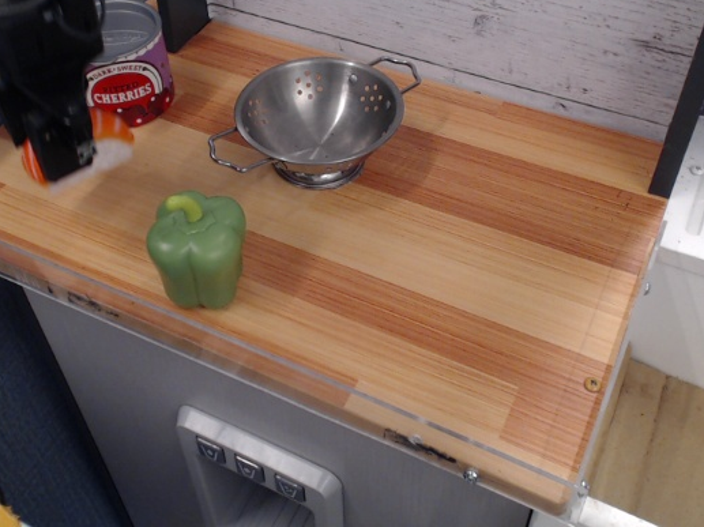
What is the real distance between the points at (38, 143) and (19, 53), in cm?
4.6
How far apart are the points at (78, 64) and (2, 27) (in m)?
0.045
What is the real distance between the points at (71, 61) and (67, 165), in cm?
5.7
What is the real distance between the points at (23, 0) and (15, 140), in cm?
11.2
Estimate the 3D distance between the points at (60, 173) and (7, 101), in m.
0.052
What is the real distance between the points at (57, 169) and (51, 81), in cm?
4.6
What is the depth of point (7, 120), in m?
0.442
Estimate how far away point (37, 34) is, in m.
0.383
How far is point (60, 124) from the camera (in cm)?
39.9
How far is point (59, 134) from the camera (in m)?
0.402
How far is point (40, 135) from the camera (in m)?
0.397
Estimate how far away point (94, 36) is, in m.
0.405
